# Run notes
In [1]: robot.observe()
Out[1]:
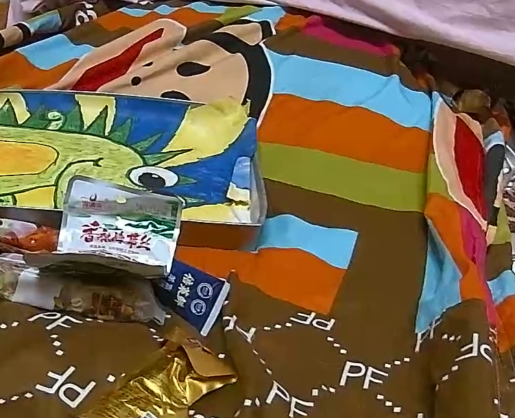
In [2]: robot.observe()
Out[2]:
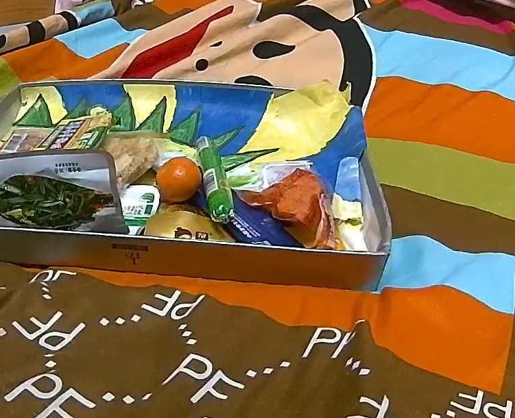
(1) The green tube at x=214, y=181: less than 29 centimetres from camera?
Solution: no
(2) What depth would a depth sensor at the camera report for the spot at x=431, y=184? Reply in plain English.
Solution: 43.2 centimetres or so.
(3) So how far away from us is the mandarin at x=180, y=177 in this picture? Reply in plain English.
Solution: About 37.4 centimetres.
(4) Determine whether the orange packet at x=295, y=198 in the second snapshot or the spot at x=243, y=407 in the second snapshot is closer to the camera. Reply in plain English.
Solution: The spot at x=243, y=407 in the second snapshot is nearer.
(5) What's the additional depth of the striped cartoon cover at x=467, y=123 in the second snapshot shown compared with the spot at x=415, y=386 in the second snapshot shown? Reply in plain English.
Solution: Something like 25.1 centimetres.
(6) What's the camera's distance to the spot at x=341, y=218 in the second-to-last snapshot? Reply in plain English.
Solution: 54.7 centimetres.
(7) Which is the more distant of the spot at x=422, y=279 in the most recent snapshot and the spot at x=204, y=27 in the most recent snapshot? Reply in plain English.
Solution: The spot at x=204, y=27 in the most recent snapshot is the more distant one.
